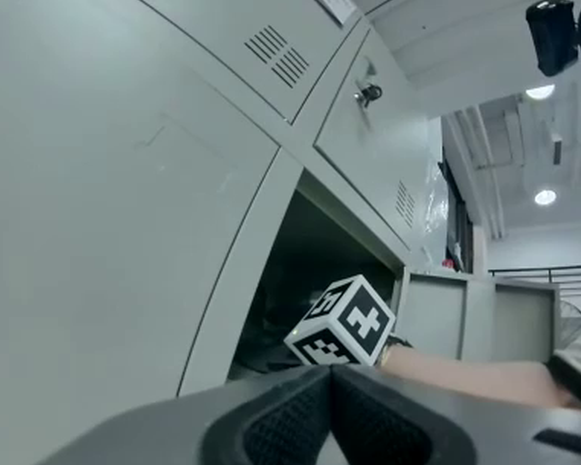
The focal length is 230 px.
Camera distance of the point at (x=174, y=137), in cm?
14.8 centimeters
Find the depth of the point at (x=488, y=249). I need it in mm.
5081 millimeters
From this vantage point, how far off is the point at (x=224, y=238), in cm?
16.1 centimeters
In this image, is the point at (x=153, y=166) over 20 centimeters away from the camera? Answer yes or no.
no
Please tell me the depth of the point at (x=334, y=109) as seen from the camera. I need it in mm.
265 millimeters
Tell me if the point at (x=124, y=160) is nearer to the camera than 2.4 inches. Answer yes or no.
no
